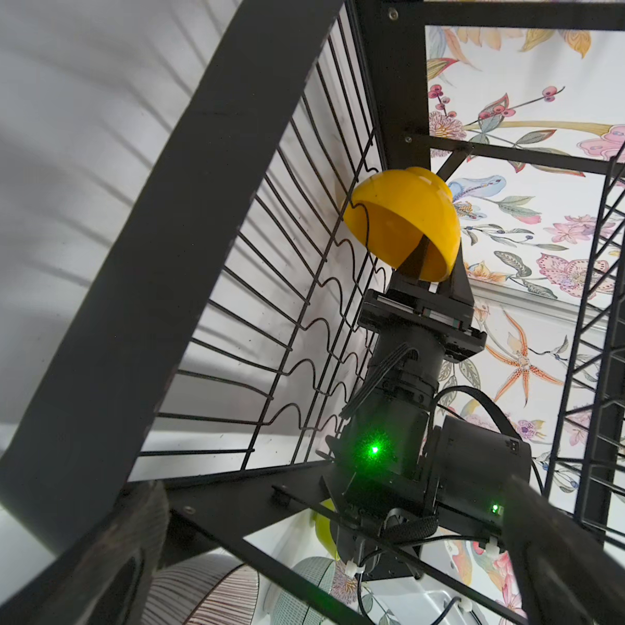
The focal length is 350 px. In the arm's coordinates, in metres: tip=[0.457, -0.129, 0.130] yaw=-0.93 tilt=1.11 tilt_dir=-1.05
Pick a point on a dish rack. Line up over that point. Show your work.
Dish rack: at (241, 220)
Where the gripper would land: (58, 365)
Error right in the image ~ 0.034 m
Error up in the image ~ 0.056 m
Image right, in the arm's axes = (cos(yaw), sin(yaw)) = (cos(-0.93), sin(-0.93)) = (0.598, -0.802)
Image up, in the arm's axes = (-sin(yaw), cos(yaw)) = (0.802, 0.598)
Move = error right * image right + error up * image up = 0.034 * (0.598, -0.802) + 0.056 * (0.802, 0.598) = (0.065, 0.006) m
Target = tip + move = (0.457, -0.129) + (0.065, 0.006) = (0.522, -0.123) m
Distance to move = sqrt(0.065**2 + 0.006**2) = 0.065 m
Already lined up (within 0.02 m)? 0.065 >= 0.02, so no
